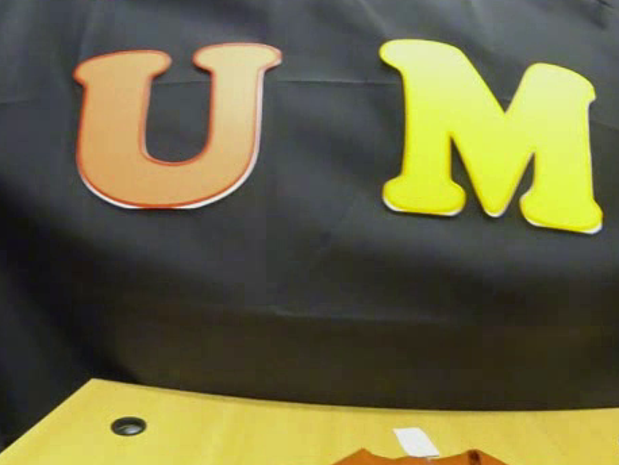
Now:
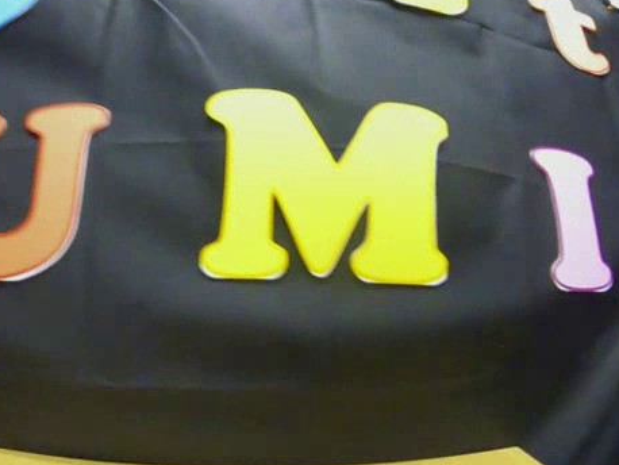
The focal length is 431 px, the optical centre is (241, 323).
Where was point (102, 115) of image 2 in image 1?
[273, 55]
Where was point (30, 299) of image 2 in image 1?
[206, 227]
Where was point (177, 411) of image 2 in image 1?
[349, 347]
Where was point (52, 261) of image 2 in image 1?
[233, 189]
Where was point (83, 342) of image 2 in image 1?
[260, 272]
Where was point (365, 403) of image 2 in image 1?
[526, 349]
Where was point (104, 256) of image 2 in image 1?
[285, 186]
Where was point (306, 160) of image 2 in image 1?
[477, 107]
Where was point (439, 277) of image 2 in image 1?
[596, 226]
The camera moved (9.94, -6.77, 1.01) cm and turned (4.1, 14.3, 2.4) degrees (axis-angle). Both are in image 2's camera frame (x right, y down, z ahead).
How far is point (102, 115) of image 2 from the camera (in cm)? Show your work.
Match in image 1: (273, 55)
Lens distortion: too large to triangulate
Estimated depth ≈ 53.4 cm
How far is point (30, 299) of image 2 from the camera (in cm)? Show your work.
Match in image 1: (206, 227)
Lens distortion: too large to triangulate
Estimated depth ≈ 56.9 cm
